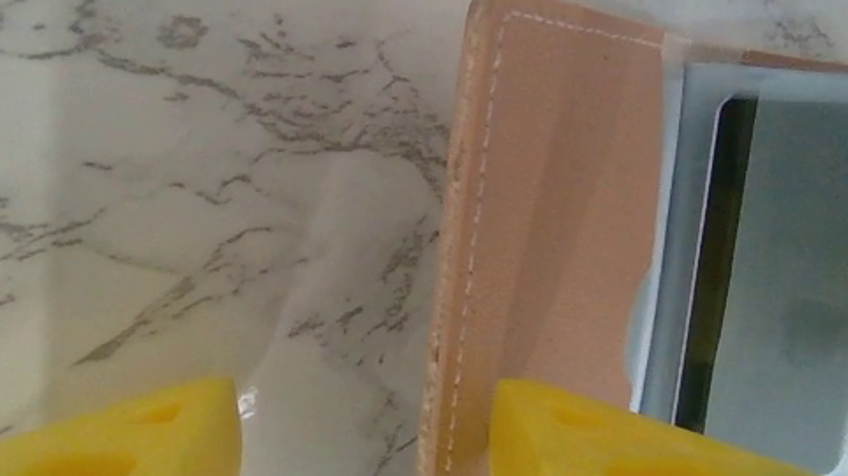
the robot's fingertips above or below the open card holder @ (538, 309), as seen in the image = Below
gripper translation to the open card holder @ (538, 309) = Right by 2.5 centimetres / up by 1.0 centimetres / forward by 1.1 centimetres
